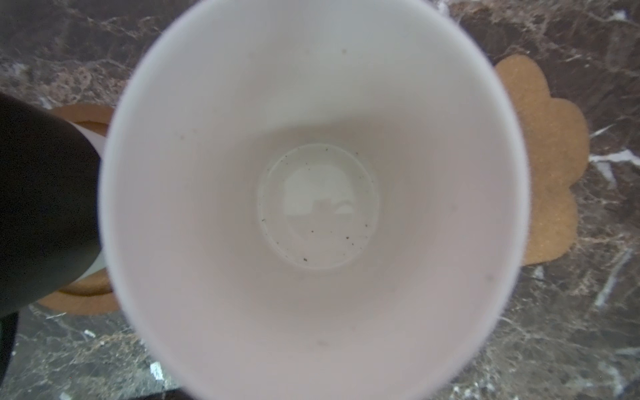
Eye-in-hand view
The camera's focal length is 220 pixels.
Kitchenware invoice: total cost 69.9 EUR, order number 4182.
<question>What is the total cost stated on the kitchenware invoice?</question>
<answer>The total cost stated on the invoice is 69.9 EUR.</answer>
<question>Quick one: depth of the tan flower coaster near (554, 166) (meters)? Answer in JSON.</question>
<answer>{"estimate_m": 0.141}</answer>
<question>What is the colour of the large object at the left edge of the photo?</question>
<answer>Black</answer>
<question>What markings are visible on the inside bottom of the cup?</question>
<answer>Small dark specks</answer>
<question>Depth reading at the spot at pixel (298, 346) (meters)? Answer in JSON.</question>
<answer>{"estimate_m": 0.064}</answer>
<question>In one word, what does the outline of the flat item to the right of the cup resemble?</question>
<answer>Flower</answer>
